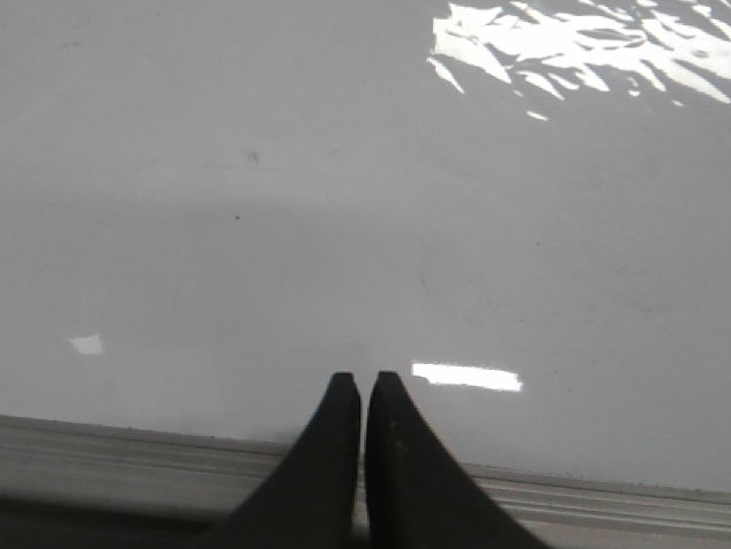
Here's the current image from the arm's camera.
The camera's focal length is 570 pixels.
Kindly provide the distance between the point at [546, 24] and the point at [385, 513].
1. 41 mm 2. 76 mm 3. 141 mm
3. 141 mm
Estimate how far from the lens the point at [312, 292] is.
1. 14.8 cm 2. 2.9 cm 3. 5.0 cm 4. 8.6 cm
1. 14.8 cm
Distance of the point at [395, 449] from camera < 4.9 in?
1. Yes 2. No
1. Yes
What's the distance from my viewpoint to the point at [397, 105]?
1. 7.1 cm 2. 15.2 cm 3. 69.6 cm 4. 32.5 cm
2. 15.2 cm
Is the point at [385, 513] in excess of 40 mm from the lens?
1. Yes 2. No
1. Yes
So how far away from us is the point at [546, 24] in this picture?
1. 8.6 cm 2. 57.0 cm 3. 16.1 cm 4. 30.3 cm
3. 16.1 cm
